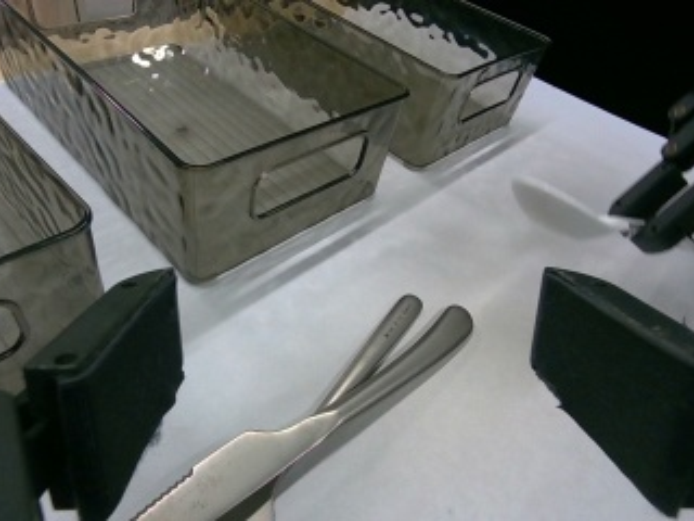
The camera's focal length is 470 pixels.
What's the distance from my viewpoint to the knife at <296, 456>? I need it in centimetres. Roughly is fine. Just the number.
19
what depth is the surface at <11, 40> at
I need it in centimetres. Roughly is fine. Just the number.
28
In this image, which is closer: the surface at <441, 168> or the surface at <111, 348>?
surface at <111, 348>
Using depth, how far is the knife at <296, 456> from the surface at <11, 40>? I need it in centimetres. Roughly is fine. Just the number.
30
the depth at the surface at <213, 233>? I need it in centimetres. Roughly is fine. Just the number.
23
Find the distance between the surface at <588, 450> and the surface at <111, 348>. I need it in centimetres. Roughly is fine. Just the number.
23
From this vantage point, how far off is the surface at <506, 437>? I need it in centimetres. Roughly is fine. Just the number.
22
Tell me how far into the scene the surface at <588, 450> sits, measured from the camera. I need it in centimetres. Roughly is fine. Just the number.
23
